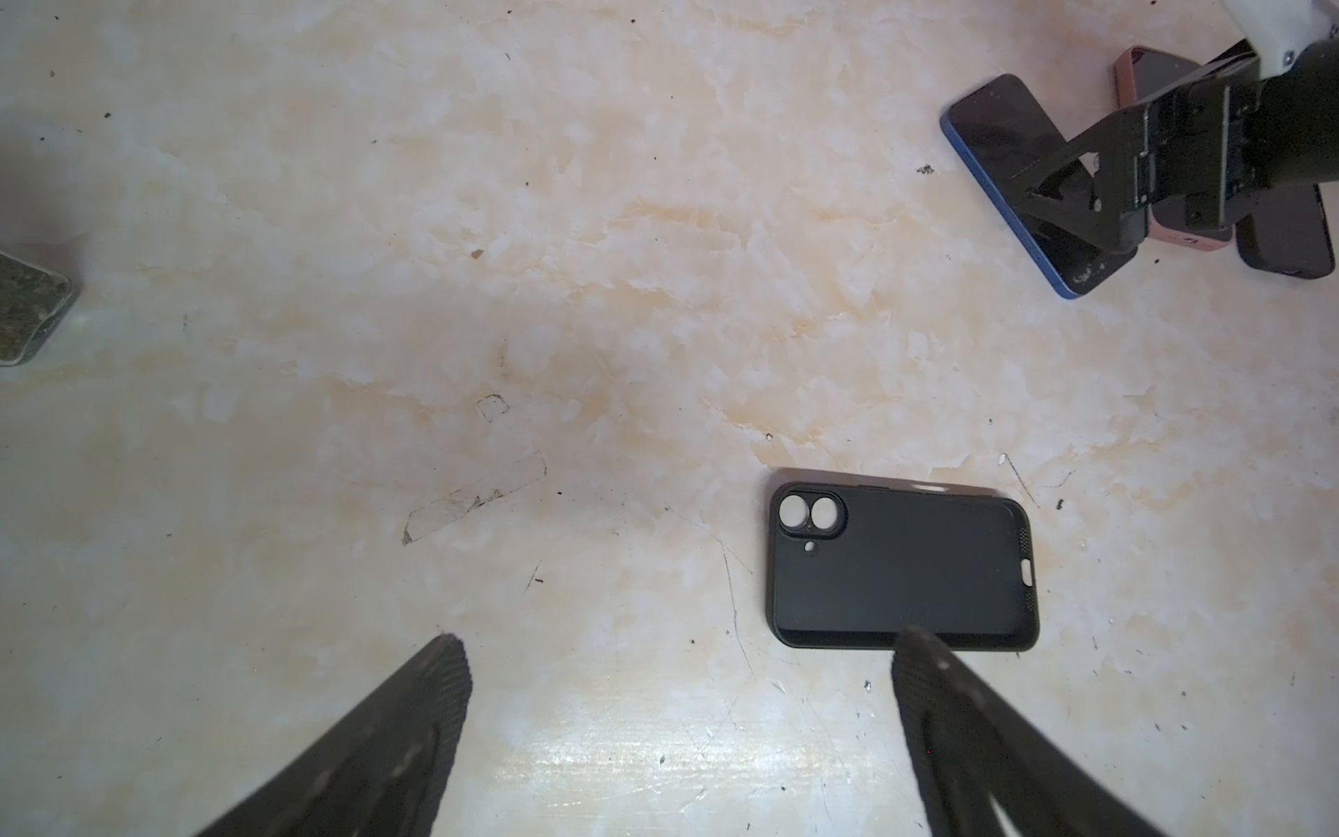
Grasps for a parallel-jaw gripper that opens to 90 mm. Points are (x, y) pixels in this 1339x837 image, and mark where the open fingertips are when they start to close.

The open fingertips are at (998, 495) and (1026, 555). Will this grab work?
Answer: No

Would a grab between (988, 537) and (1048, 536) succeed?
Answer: Yes

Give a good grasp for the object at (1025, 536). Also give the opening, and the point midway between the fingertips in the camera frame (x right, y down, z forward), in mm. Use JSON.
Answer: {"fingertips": [[825, 663], [852, 472]], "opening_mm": 90, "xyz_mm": [84, 79, 241]}

